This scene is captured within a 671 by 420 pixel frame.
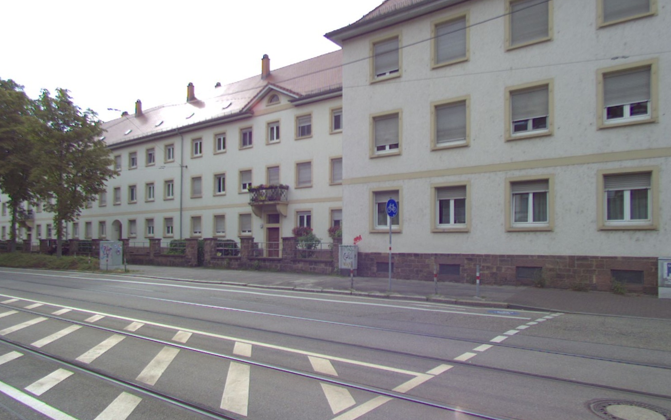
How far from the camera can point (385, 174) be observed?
1833cm

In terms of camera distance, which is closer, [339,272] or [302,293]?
[302,293]

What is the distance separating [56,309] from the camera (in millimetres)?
10116

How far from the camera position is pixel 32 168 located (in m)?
28.9

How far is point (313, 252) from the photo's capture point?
80.3 ft

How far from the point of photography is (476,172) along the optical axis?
53.3ft

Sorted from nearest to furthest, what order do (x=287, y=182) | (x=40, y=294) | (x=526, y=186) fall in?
(x=40, y=294)
(x=526, y=186)
(x=287, y=182)

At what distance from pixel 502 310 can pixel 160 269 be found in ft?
66.7

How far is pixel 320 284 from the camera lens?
16840 mm

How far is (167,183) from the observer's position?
121ft

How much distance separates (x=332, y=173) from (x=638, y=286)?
17.2 meters

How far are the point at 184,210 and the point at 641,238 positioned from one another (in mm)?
30342

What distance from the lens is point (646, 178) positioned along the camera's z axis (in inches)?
533

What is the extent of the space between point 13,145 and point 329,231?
68.2 feet

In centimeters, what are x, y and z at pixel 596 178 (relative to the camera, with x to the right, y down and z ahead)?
(794, -91, 1415)

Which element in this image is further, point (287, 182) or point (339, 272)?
point (287, 182)

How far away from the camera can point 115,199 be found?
1649 inches

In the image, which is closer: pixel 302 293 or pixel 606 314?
pixel 606 314

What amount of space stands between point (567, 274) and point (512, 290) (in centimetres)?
169

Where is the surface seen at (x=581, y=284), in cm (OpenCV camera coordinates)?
(746, 220, 1395)

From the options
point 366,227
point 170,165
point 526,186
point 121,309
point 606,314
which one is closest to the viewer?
point 121,309

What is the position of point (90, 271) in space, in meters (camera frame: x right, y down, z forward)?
(-13.13, 3.19, 23.62)

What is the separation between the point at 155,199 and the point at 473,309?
3208 cm
